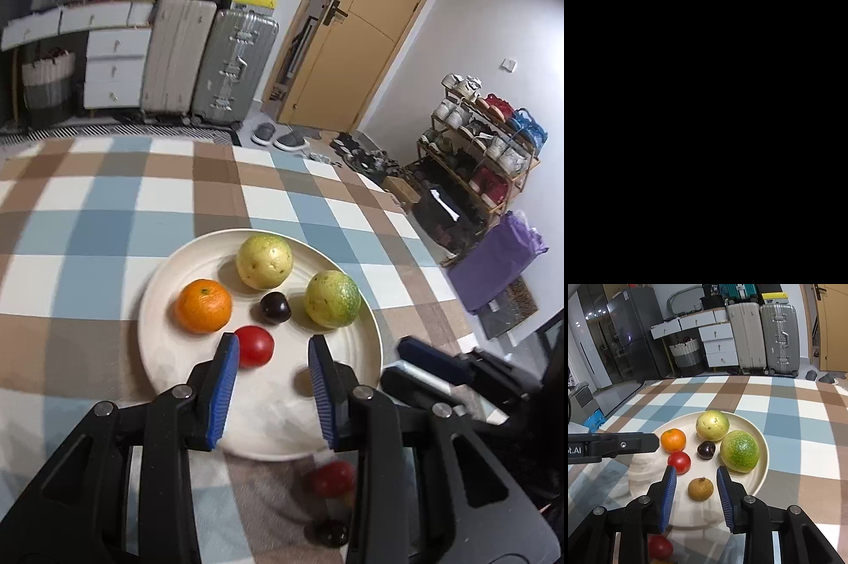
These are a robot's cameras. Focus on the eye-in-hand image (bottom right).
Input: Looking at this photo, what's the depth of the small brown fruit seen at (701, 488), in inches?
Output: 6.3 in
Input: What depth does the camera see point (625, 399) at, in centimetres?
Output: 185.9 cm
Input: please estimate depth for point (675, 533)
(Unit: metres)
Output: 0.145 m
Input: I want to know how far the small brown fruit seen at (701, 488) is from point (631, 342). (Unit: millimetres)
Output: 2281 mm
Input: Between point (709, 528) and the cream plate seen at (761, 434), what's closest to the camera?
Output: point (709, 528)
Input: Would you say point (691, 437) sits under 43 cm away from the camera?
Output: yes
